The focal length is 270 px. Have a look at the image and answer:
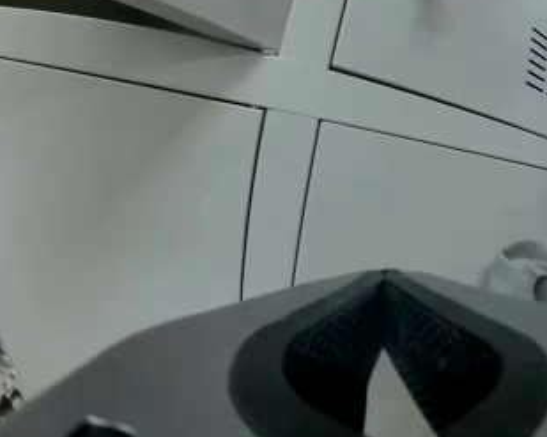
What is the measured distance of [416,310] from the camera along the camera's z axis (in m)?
0.083

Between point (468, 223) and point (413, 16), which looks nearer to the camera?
point (413, 16)

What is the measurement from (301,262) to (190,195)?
0.249 feet

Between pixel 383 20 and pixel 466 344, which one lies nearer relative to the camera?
pixel 466 344

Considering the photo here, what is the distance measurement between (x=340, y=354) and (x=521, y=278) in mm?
165

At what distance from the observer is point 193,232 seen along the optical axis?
0.535 ft

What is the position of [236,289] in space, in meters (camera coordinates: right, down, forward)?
(-0.023, 0.043, 0.177)

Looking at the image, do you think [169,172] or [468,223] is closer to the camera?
[169,172]

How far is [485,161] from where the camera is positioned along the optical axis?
157mm

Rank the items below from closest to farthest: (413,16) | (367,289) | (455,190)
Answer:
(367,289) < (413,16) < (455,190)

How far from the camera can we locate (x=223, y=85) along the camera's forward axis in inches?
5.34

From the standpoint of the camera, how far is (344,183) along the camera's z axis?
15.7 centimetres

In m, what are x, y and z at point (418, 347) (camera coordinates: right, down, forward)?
(0.046, 0.048, 0.084)

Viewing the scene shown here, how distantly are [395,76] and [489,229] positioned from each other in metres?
0.155

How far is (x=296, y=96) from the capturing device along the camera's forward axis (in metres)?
0.139

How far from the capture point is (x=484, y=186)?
0.164 m

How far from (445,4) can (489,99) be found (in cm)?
8.2

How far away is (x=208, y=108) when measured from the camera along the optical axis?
14.0 cm

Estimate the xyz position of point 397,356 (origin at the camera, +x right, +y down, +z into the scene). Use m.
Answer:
(0.044, 0.058, 0.098)

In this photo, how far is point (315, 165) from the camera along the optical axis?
15.2 cm

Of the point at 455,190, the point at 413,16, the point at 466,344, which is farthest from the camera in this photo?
the point at 455,190

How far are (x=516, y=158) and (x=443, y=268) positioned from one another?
116mm

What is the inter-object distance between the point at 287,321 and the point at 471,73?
0.192m
